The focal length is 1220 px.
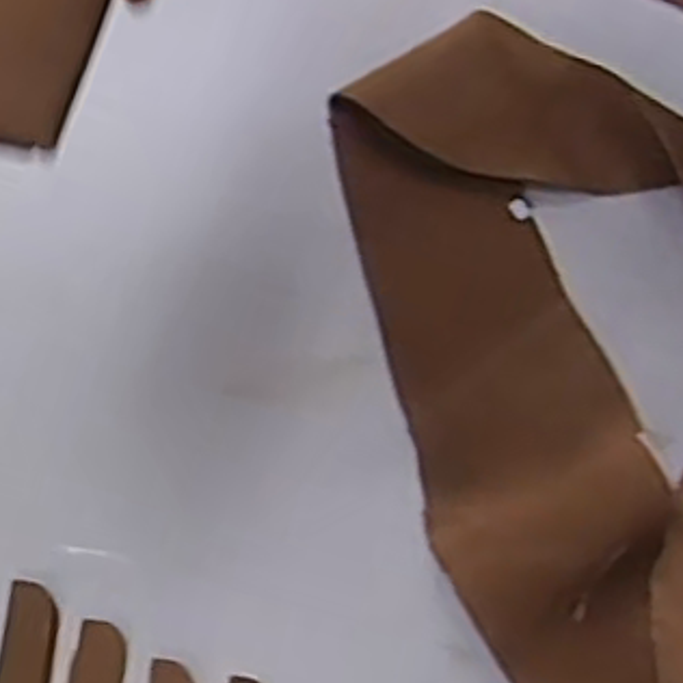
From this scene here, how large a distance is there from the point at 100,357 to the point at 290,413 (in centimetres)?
7.8

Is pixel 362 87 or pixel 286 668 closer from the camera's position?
pixel 286 668

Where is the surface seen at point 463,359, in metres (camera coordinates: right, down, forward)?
(0.047, 0.008, 0.479)

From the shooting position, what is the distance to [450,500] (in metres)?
0.46

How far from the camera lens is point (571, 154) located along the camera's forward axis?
1.650 feet

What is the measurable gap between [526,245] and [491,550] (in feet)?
0.43

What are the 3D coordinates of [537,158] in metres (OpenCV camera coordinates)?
(0.076, -0.071, 0.497)

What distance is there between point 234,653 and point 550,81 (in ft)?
0.85

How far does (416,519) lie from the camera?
466 mm

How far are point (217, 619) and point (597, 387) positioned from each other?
0.550ft

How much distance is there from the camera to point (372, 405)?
0.47 meters

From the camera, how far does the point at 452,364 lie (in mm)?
479

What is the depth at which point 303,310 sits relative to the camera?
481 mm

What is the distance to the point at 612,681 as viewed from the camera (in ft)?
1.38

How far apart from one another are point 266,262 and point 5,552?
153 millimetres

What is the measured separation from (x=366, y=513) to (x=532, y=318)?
0.330 feet

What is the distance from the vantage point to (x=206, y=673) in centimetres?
43.9

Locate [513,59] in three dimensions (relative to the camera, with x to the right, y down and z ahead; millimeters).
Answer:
(67, -111, 503)

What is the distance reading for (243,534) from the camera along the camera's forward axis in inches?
18.09
